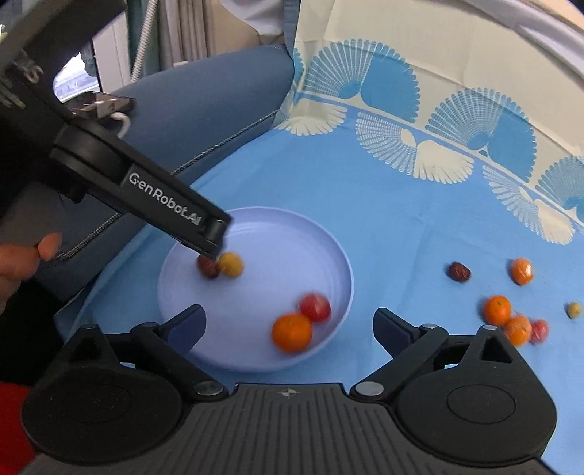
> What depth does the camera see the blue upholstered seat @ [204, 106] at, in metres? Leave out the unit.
0.372
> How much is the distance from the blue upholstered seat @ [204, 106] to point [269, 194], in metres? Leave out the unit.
0.177
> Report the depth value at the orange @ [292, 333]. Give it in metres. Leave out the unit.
0.229
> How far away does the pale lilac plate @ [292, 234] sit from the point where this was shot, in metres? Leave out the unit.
0.329
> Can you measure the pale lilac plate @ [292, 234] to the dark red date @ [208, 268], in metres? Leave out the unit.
0.108
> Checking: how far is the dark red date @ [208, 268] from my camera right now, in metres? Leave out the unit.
0.283
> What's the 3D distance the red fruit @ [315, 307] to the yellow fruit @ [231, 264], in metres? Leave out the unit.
0.098
